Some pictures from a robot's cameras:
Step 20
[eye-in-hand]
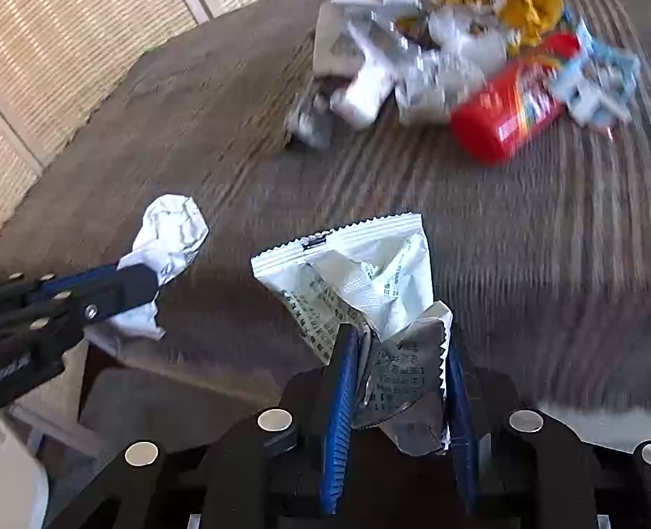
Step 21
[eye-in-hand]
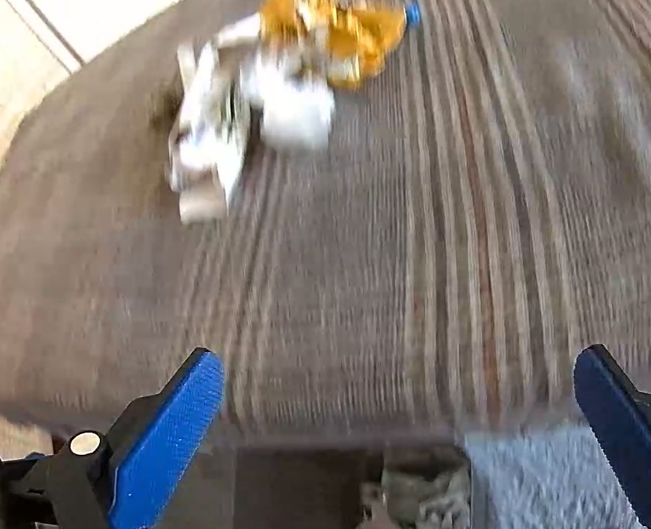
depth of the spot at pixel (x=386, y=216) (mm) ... 187
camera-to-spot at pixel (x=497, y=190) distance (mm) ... 167
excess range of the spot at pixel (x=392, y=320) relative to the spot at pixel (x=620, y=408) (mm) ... 92
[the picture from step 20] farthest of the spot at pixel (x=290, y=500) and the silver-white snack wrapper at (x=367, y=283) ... silver-white snack wrapper at (x=367, y=283)
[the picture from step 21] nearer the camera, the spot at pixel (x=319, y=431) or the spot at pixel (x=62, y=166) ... spot at pixel (x=319, y=431)
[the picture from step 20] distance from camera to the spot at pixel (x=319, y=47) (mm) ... 279
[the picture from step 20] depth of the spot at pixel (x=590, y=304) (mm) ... 145
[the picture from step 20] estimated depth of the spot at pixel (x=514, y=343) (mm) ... 186
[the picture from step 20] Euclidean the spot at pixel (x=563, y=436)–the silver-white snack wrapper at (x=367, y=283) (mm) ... 65
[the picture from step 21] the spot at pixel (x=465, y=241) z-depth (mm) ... 164
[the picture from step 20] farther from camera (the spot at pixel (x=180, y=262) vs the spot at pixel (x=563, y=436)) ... spot at pixel (x=180, y=262)
